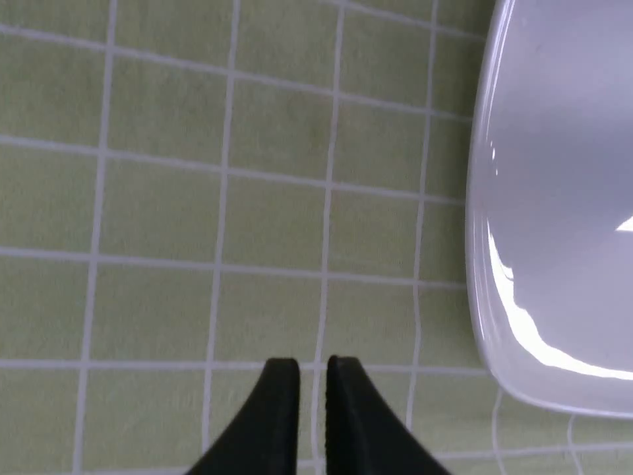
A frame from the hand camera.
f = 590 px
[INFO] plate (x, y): column 577, row 277
